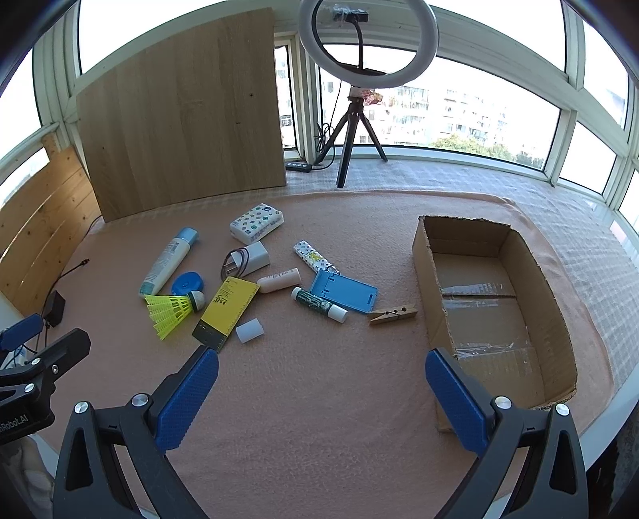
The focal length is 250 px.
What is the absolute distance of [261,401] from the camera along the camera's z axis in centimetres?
22.1

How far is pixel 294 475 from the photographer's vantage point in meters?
0.170

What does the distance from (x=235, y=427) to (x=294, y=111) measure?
0.616m

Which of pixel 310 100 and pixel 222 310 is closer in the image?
pixel 222 310

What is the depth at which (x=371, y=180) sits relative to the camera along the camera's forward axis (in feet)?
1.642

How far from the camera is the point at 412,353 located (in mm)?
247

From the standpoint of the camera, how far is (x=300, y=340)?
10.49 inches

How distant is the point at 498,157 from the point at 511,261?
1.843ft

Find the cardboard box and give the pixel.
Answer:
(559, 319)

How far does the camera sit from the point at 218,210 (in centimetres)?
45.2

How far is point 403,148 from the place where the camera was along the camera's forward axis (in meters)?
0.589

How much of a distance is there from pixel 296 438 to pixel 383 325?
0.156m

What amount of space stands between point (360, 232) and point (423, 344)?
200 millimetres

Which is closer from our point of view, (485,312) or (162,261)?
(485,312)

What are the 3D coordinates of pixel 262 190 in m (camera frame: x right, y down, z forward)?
(-0.123, -0.183, 0.492)

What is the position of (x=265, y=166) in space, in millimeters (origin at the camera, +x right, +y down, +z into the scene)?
(-115, -228, 466)

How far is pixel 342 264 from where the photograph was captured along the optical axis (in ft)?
1.107

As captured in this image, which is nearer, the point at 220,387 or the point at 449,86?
the point at 220,387
